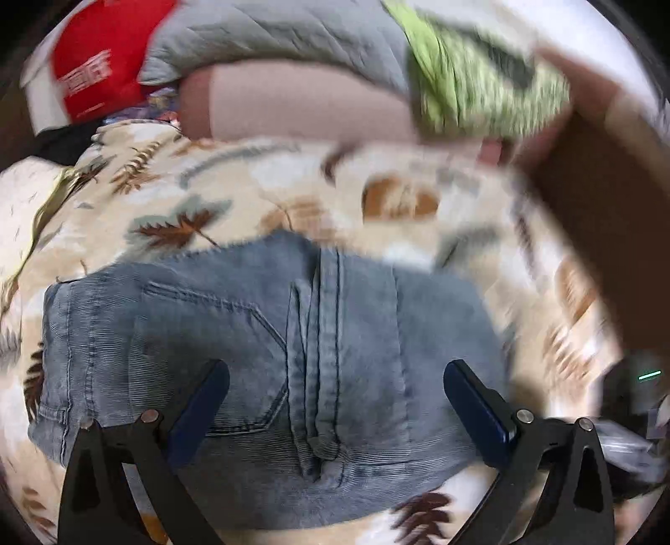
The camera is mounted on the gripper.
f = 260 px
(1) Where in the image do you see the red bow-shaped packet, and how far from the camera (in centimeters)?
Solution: Not visible.
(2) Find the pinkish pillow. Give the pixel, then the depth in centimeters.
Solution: 302,100, 40.6 cm
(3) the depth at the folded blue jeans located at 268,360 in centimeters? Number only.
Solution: 18.0
